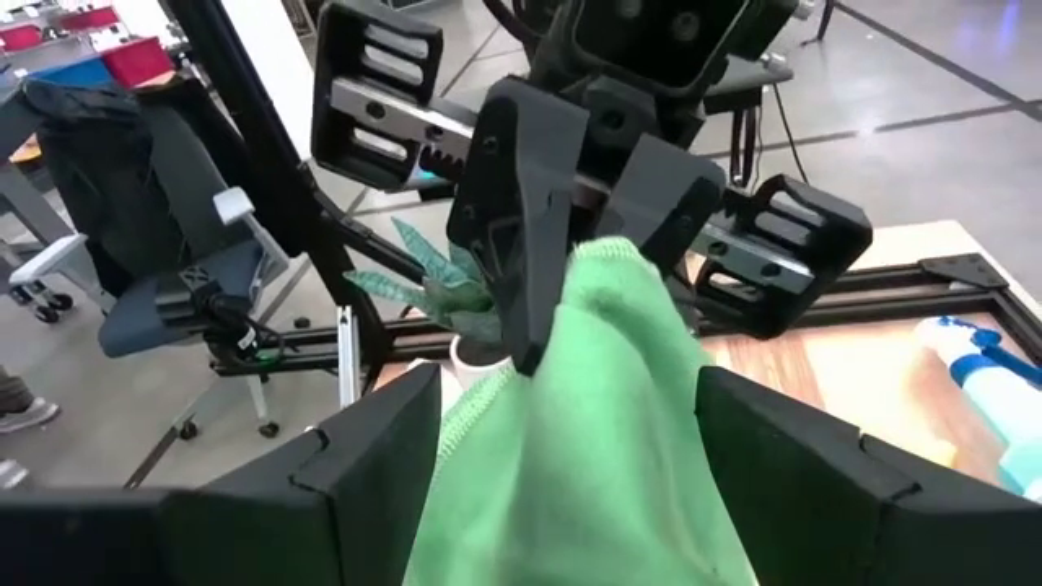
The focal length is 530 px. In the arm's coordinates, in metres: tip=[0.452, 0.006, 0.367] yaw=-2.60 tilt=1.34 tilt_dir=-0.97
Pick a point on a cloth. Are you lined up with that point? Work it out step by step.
Cloth: pixel (595, 375)
Where the gripper would land if it went straight down: (572, 385)
Error right in the image ≈ 0.005 m
Error up in the image ≈ -0.002 m
Image right, in the arm's axes = (cos(yaw), sin(yaw)) = (cos(-2.60), sin(-2.60)) = (-0.857, -0.516)
Image up, in the arm's axes = (-sin(yaw), cos(yaw)) = (0.516, -0.857)
Move = error right * image right + error up * image up = 0.005 * (-0.857, -0.516) + (-0.002) * (0.516, -0.857) = (-0.005, -0.001) m
New position = tip + move = (0.452, 0.006) + (-0.005, -0.001) = (0.447, 0.005) m
Length of the move = sqrt((-0.005)^2 + (-0.001)^2) = 0.005 m
Lined up (within 0.02 m)? 0.005 < 0.02, so yes
